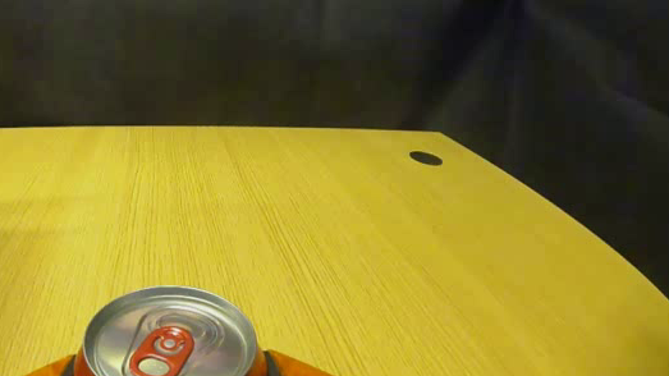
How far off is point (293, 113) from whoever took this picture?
69.2 cm

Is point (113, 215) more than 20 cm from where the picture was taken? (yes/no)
yes

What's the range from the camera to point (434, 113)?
76.4 cm

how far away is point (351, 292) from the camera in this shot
31.9 cm

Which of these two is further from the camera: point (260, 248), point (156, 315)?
point (260, 248)

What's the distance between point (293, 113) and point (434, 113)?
27.6 cm

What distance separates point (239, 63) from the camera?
60.8 cm

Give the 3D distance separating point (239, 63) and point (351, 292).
45.6 cm

